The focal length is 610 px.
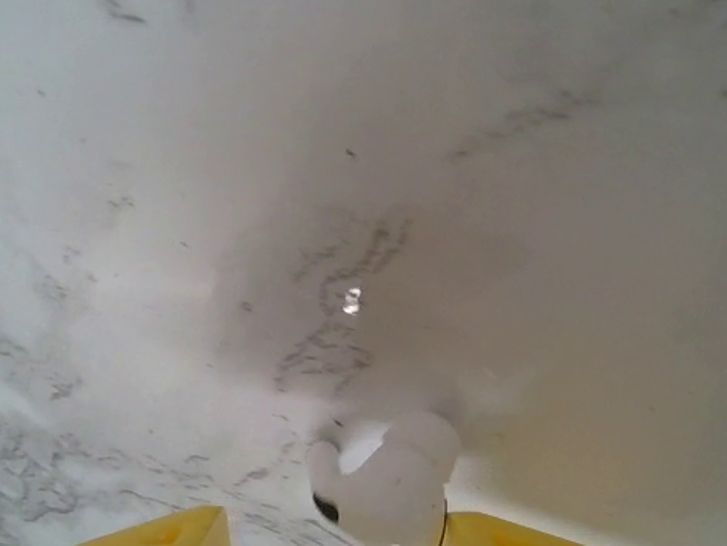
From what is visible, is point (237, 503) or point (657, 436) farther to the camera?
point (237, 503)

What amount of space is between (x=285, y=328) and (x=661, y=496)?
63mm

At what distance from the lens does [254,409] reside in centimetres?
11.5

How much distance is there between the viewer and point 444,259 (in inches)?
3.36

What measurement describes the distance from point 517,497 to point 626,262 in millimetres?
45

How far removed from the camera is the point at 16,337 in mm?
140

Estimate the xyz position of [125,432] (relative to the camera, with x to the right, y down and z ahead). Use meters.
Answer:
(-0.056, 0.037, 0.138)

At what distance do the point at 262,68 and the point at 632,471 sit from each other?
7.7cm

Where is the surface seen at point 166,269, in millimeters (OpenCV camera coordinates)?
(-36, -1, 109)

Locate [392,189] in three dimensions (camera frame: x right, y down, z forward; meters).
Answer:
(0.004, -0.011, 0.084)

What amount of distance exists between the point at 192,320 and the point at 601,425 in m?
0.07

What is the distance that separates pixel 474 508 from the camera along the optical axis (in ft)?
0.34

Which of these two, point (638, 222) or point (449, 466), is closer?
point (638, 222)

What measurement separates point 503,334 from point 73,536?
0.512 ft

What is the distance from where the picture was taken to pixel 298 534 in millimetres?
127

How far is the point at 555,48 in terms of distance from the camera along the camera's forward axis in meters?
0.07

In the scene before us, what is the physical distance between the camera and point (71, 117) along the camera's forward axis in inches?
4.03

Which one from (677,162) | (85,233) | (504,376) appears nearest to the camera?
(677,162)

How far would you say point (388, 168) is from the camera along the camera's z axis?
0.273 ft

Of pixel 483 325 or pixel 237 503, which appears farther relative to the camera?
pixel 237 503

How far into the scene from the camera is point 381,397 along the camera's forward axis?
101 mm

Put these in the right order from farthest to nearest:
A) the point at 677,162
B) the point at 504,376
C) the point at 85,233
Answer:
the point at 85,233 > the point at 504,376 > the point at 677,162

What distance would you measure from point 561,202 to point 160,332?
0.258 ft
